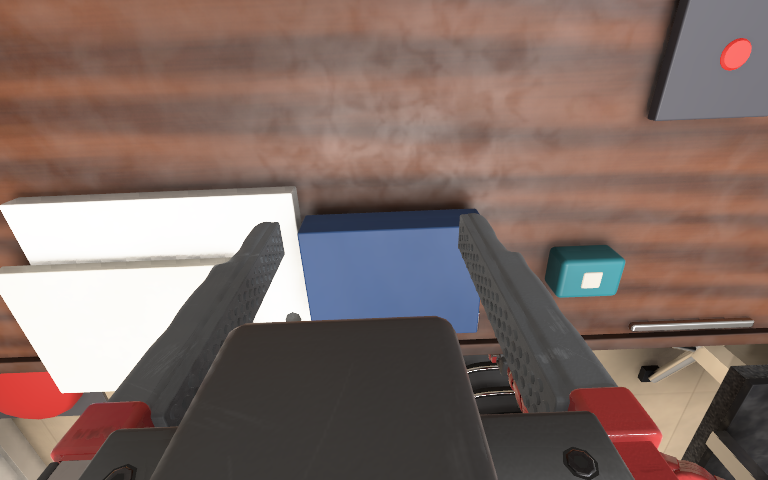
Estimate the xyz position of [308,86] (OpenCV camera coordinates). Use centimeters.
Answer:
(-7.2, -14.6, 34.9)

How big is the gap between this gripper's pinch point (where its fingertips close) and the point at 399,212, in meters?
0.214

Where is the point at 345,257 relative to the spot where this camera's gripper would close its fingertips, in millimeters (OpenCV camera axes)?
(-31, 20, 187)

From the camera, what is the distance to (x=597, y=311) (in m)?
0.475

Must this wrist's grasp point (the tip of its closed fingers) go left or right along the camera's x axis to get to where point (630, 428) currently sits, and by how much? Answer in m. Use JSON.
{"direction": "right", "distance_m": 0.051}

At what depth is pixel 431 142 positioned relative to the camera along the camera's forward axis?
1.227 ft

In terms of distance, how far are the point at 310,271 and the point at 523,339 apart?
0.954 feet

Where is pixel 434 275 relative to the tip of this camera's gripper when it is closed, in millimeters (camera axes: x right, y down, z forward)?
(57, 38, 198)

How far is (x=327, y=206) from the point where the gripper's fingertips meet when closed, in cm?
24.4

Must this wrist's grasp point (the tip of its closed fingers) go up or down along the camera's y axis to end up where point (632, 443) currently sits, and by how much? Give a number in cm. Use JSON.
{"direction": "down", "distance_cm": 4.0}

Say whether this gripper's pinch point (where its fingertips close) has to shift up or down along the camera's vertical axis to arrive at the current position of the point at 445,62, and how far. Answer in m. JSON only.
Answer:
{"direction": "up", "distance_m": 0.163}

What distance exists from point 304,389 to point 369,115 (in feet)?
1.150

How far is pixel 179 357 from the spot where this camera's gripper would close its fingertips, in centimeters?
9.6

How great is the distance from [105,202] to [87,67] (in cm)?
12.6

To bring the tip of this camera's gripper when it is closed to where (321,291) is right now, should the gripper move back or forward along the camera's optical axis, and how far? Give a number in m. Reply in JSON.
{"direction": "forward", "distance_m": 0.205}

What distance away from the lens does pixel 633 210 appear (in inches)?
16.20

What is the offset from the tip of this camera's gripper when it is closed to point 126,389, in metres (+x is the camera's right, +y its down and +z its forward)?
(-0.051, 0.036, -0.088)

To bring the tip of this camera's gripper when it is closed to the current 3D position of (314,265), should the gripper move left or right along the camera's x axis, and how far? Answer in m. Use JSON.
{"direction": "left", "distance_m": 0.062}

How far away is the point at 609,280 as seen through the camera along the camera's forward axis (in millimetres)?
405

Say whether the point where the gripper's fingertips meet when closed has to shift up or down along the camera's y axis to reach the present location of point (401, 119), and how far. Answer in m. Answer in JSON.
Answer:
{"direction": "up", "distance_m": 0.117}
